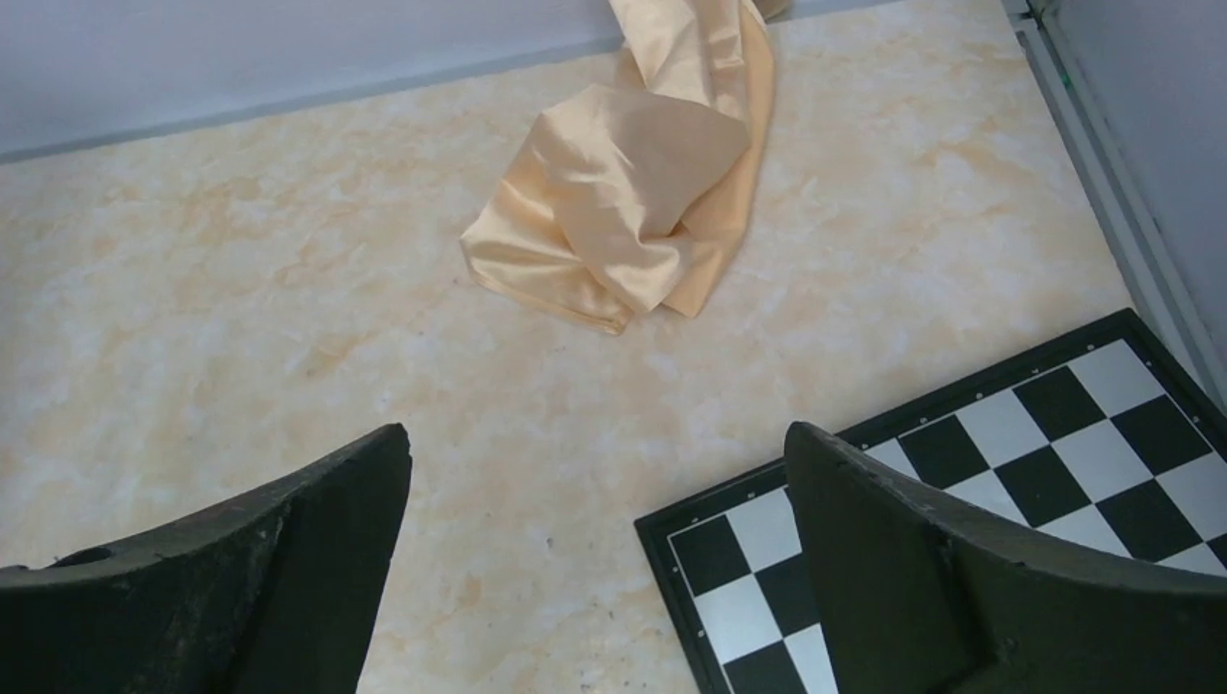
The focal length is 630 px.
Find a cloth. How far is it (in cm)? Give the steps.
Position in the image: (602, 237)
Edge pixels: (558, 106), (746, 225)
Size in pixels = sqrt((746 - 558)^2 + (225 - 106)^2) = 222 px
Real size: about 15.4 cm
Distance from the camera = focal length * real size / size in pixels = 630 * 15.4 / 222 = 43.7 cm
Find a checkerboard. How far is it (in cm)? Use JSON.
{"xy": [1071, 440], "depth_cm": 34.1}
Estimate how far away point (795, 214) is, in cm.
44.6
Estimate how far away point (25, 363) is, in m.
0.51
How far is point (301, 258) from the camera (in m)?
0.50
